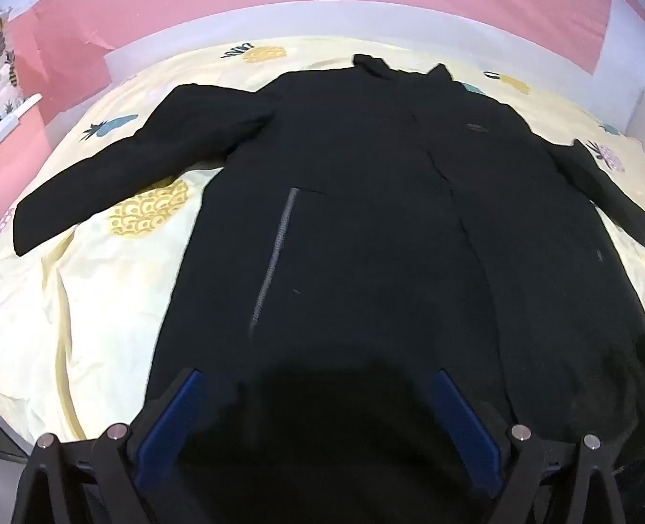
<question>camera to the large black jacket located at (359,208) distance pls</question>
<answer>248 millimeters</answer>
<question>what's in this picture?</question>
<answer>A black long-sleeved jacket is spread out on a pale yellow pineapple-print sheet, with two gripper jaws at the bottom edge.</answer>
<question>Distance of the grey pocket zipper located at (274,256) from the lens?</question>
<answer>215 millimeters</answer>
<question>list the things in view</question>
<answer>A black jacket, a pale yellow printed sheet, pink and white material around the edges, and dark gripper jaws with blue pads.</answer>
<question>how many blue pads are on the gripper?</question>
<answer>There are two blue pads.</answer>
